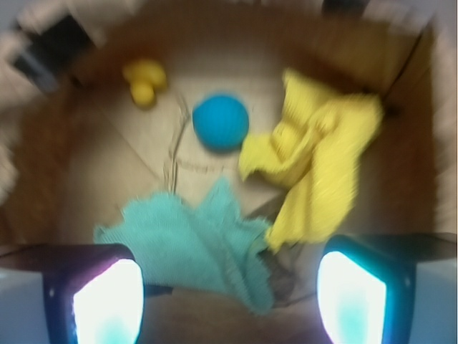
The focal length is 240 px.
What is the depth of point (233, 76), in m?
0.18
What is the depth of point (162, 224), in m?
0.17
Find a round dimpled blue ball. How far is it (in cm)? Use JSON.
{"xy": [220, 122], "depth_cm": 15.2}
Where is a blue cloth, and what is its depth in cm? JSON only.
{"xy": [189, 247], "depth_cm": 16.3}
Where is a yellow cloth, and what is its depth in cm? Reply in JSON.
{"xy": [318, 165], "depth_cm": 12.2}
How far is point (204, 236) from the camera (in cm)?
15.8
